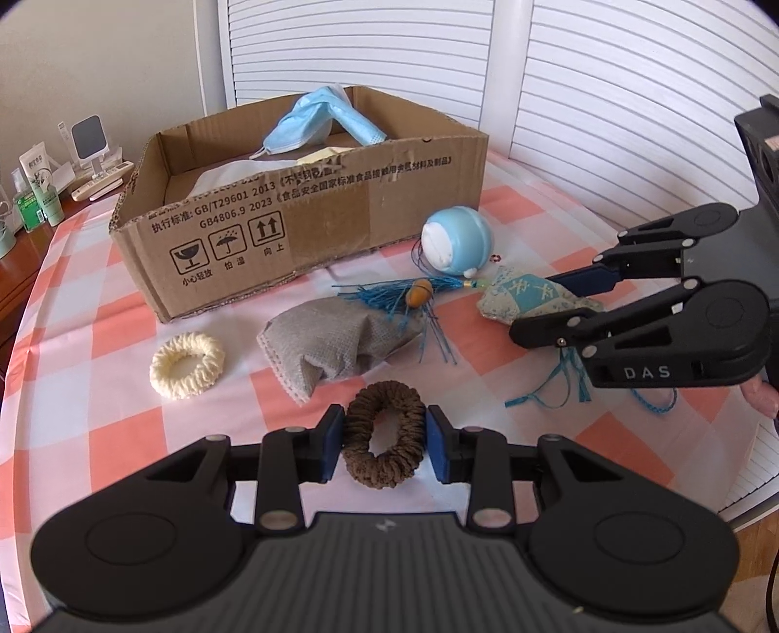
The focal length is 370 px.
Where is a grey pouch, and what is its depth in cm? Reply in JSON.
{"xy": [336, 341], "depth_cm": 16.8}
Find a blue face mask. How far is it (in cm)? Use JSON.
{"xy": [317, 122], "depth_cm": 31.6}
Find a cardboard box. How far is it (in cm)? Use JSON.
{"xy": [312, 229], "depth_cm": 21.8}
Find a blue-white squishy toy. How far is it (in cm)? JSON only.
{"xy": [455, 236], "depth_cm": 21.6}
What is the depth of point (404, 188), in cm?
22.8
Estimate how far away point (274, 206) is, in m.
0.193
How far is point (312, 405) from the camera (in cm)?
17.7
